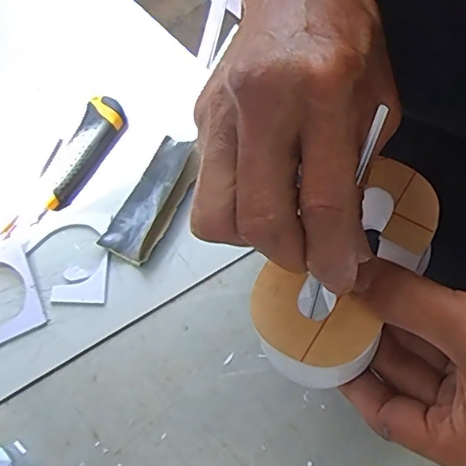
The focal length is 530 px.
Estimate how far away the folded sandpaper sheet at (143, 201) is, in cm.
52.1
